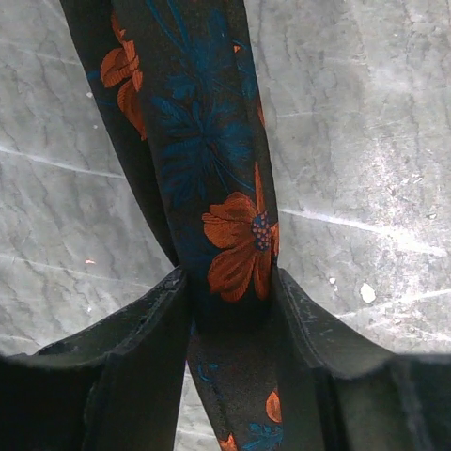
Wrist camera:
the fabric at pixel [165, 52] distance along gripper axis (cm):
2.8
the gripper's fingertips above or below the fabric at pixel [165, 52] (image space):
below
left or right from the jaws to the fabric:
left
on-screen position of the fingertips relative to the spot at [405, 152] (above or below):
below
